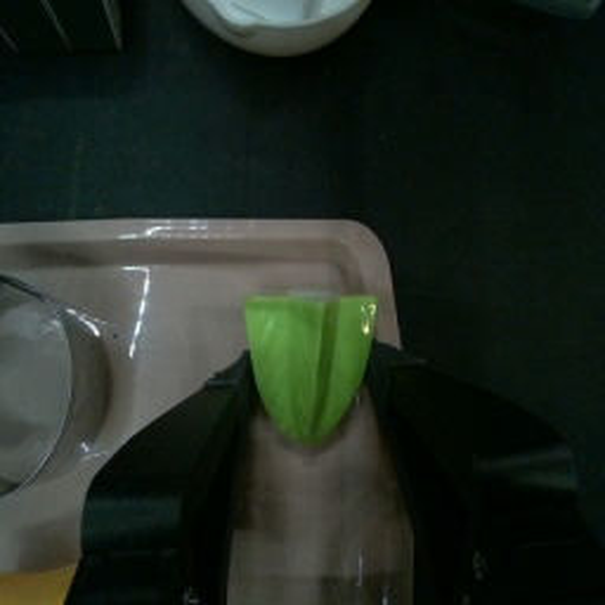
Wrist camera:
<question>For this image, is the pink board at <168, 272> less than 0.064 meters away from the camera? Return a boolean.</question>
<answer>false</answer>
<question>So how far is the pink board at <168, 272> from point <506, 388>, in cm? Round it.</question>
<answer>That's roughly 15 centimeters.</answer>
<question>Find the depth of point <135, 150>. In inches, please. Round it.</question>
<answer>6 inches from the camera.</answer>
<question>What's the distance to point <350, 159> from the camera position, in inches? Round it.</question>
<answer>Around 6 inches.</answer>
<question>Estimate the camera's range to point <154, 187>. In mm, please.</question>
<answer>Close to 149 millimeters.</answer>
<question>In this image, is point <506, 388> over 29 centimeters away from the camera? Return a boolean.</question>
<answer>false</answer>
